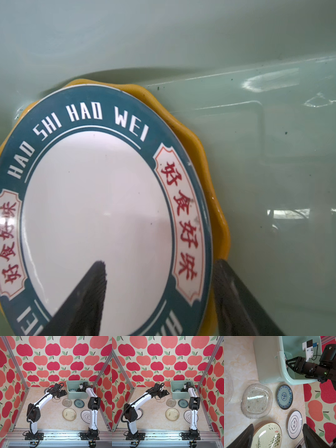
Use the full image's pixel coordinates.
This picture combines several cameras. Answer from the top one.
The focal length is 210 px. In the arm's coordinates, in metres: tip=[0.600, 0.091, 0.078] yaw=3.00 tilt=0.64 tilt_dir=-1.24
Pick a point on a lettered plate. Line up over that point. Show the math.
Lettered plate: pixel (95, 207)
Going straight down, the gripper lands at: (173, 248)
Offset right in the picture ≈ -0.057 m
Offset up in the picture ≈ 0.019 m
Picture right, in the arm's axes = (cos(yaw), sin(yaw)) = (cos(3.00), sin(3.00)) = (-0.990, 0.141)
Picture up, in the arm's axes = (-sin(yaw), cos(yaw)) = (-0.141, -0.990)
Move = offset right × picture right + offset up × picture up = -0.057 × (-0.990, 0.141) + 0.019 × (-0.141, -0.990) = (0.054, -0.027) m
New position = tip + move = (0.600, 0.091) + (0.054, -0.027) = (0.654, 0.064) m
Length of the move = √(0.054² + (-0.027)²) = 0.060 m
Already lined up (within 0.02 m)? 0.060 ≥ 0.02, so no
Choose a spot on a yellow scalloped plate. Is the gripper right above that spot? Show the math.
Yellow scalloped plate: pixel (222, 233)
Going straight down, the gripper lands at: (173, 248)
Offset right in the picture ≈ 0.029 m
Offset up in the picture ≈ 0.010 m
Picture right, in the arm's axes = (cos(yaw), sin(yaw)) = (cos(3.00), sin(3.00)) = (-0.990, 0.141)
Picture up, in the arm's axes = (-sin(yaw), cos(yaw)) = (-0.141, -0.990)
Move = offset right × picture right + offset up × picture up = 0.029 × (-0.990, 0.141) + 0.010 × (-0.141, -0.990) = (-0.030, -0.006) m
New position = tip + move = (0.600, 0.091) + (-0.030, -0.006) = (0.570, 0.085) m
Length of the move = √((-0.030)² + (-0.006)²) = 0.031 m
Lined up (within 0.02 m)? 0.031 ≥ 0.02, so no
